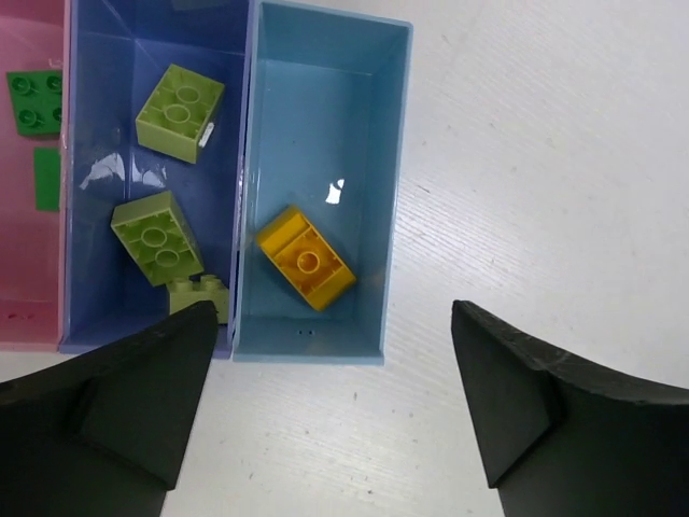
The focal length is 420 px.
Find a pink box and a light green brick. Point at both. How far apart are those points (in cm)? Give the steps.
Pink box: pixel (32, 35), depth ~ 23.0 cm
Light green brick: pixel (149, 225), depth ~ 22.4 cm
Gap in the image plane ~ 12.5 cm
Depth gap = 23.0 - 22.4 = 0.6 cm
Distance = sqrt(gap in the image plane**2 + depth gap**2) = sqrt(12.5**2 + 0.6**2) = 12.5 cm
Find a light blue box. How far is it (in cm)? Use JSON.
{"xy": [328, 69], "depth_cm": 25.9}
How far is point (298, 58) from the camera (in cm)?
24.6
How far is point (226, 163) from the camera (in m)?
0.255
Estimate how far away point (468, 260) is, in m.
0.292
